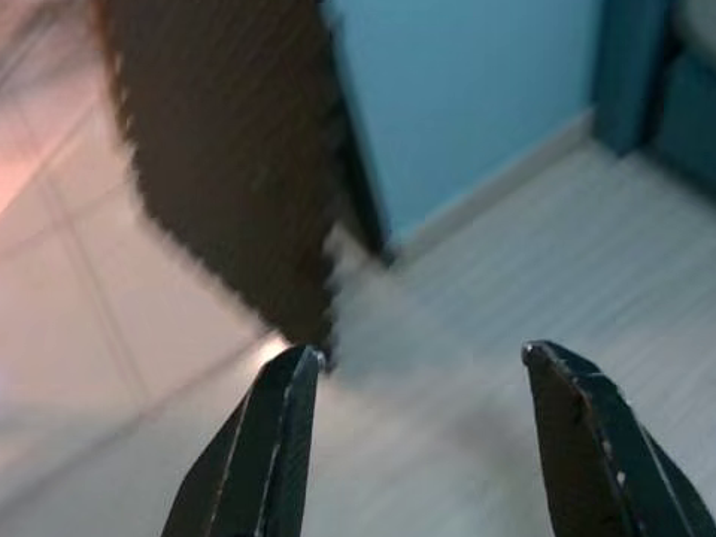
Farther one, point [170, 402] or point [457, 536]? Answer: point [170, 402]
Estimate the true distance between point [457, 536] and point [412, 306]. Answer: 34.6 cm
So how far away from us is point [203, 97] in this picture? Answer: 88.7 cm
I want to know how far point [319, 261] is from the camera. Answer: 80.5 cm
